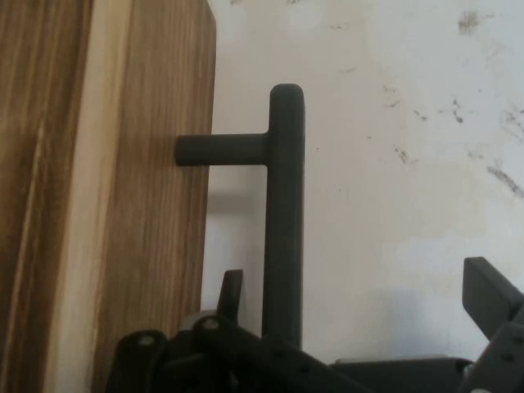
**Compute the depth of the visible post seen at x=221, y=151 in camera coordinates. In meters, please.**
The camera is 0.209 m from the visible post seen at x=221, y=151.

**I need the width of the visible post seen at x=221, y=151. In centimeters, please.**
1.3 cm or so.

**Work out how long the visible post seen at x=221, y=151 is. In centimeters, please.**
I make the visible post seen at x=221, y=151 about 4.0 cm.

